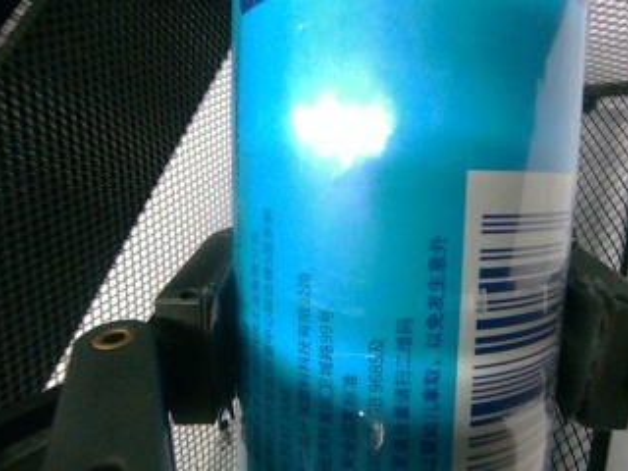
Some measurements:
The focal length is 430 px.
Looking through the camera, the surface at <263, 444> is about seven centimetres away.
Measured point to point, the surface at <263, 444> and the tube seen at <385, 197> are five centimetres apart.
The range from the camera to the tube seen at <385, 197> is six centimetres.
The distance separating the surface at <552, 71> and the surface at <209, 354> is roughly seven centimetres.
The 3D distance between the surface at <485, 362> and the surface at <564, 97> comes to four centimetres.
The surface at <209, 354> appears at a camera distance of seven centimetres.
Seen from the camera, the surface at <499, 120> lies at a depth of six centimetres.
